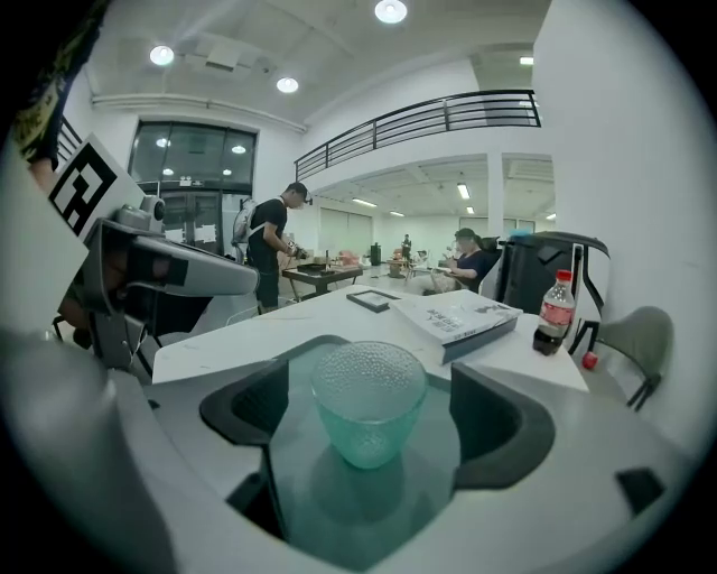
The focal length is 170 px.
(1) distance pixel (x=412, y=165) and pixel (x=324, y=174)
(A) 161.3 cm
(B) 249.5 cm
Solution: (B)
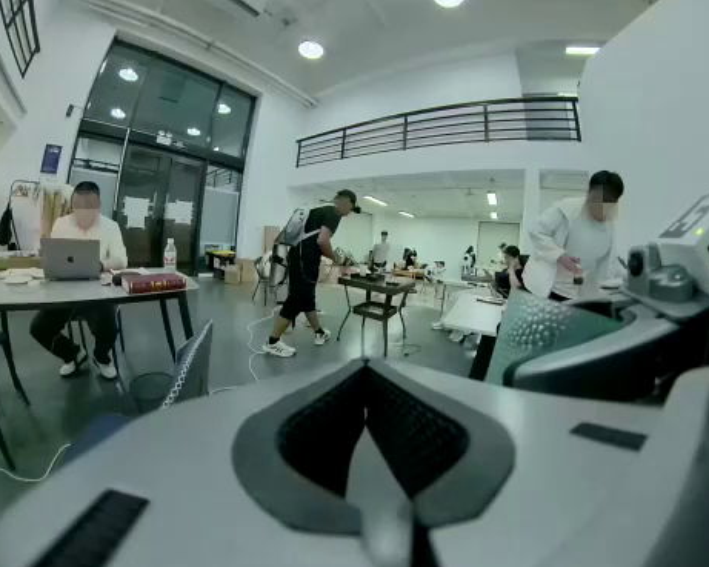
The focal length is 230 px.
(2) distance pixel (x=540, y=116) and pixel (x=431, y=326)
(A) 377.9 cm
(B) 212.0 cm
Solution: (A)
